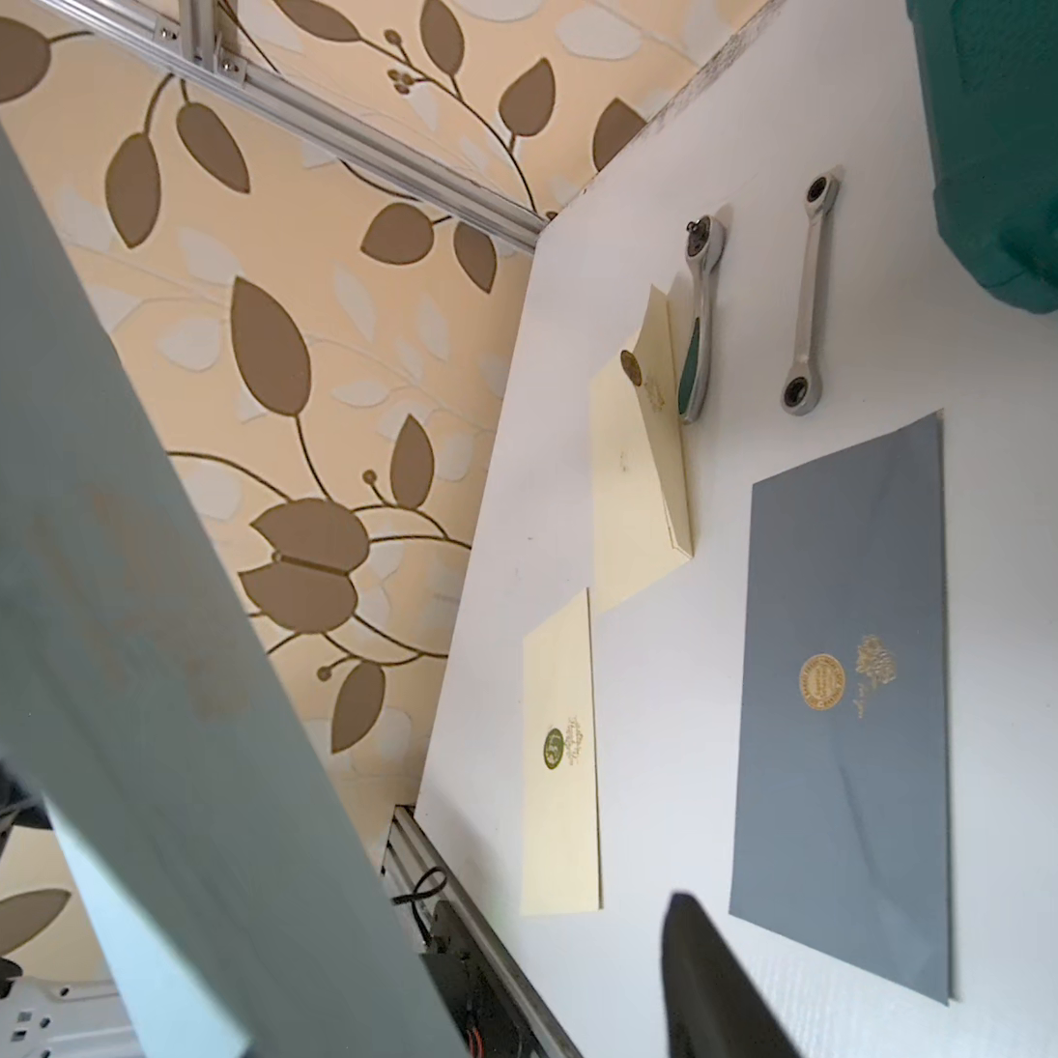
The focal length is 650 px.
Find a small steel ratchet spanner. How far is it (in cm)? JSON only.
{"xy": [801, 396], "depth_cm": 36.2}
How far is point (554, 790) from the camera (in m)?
0.514
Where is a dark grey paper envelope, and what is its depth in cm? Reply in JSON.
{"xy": [840, 807], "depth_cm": 29.0}
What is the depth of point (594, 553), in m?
0.534
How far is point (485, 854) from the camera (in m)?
0.594
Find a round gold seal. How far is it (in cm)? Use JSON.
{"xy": [820, 678], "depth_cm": 31.4}
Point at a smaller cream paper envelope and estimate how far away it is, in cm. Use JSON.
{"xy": [557, 649], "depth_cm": 55.9}
